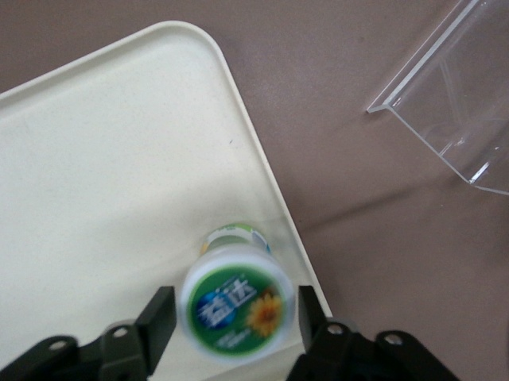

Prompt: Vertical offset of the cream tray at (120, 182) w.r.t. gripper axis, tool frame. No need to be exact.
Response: up by 5 cm

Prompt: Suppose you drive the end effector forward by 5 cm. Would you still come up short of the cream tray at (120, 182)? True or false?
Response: true

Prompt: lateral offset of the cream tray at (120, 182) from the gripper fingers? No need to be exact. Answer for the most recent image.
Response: left by 9 cm

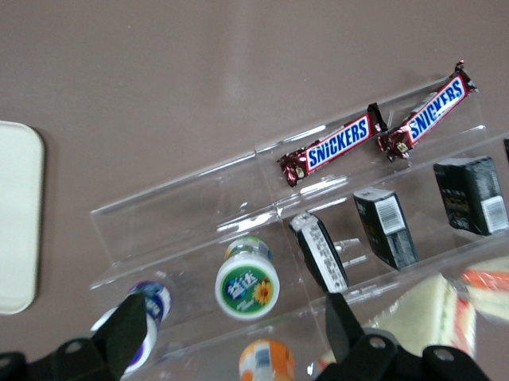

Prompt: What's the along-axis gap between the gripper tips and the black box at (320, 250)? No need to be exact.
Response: about 13 cm

